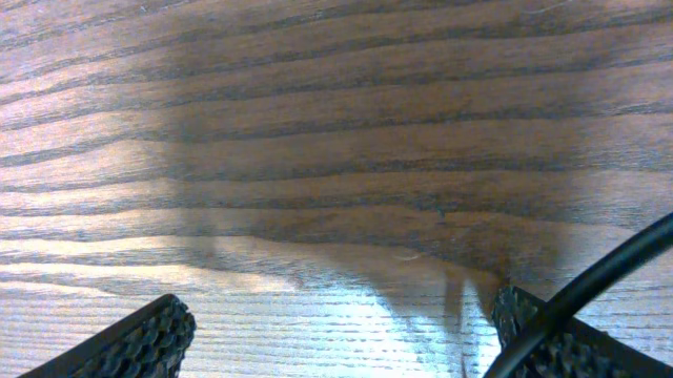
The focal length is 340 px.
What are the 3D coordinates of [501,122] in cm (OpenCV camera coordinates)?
(4.1, -1.7, 8.6)

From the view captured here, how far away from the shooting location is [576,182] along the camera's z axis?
3.38 inches

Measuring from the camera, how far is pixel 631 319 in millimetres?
90

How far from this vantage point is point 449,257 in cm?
9.7

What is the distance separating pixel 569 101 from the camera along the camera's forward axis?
0.269 feet

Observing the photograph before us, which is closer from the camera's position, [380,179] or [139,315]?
[139,315]

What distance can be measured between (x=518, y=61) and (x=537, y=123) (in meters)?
0.016

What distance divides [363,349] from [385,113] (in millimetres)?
74

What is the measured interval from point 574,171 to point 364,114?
5.5cm

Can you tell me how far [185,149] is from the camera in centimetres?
10.8

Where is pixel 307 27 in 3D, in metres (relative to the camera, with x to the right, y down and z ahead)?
(-0.008, -0.043, 0.092)

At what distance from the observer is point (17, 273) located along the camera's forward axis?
13.7 centimetres

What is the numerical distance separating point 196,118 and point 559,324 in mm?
108

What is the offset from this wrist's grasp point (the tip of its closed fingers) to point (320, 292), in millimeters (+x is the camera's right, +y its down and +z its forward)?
(-5, -1, 13)

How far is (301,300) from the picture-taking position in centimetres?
11.1

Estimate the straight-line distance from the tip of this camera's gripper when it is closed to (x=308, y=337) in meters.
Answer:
0.026

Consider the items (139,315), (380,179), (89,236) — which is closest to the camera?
(139,315)

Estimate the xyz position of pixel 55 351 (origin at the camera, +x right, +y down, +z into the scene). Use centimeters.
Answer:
(-11.9, 6.8, 14.2)

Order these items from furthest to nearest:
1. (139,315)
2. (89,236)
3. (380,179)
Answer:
(89,236) → (380,179) → (139,315)

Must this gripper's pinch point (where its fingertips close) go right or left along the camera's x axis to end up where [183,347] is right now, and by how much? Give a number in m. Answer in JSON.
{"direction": "left", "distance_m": 0.042}

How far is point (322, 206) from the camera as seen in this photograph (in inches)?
4.02

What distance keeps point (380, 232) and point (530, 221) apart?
0.132 feet

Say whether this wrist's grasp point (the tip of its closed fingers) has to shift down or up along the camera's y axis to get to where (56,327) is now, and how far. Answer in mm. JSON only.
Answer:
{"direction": "down", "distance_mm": 23}

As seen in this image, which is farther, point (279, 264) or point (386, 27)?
point (279, 264)

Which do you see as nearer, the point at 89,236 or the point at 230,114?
the point at 230,114

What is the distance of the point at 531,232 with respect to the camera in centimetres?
9.1

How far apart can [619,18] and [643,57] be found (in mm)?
10
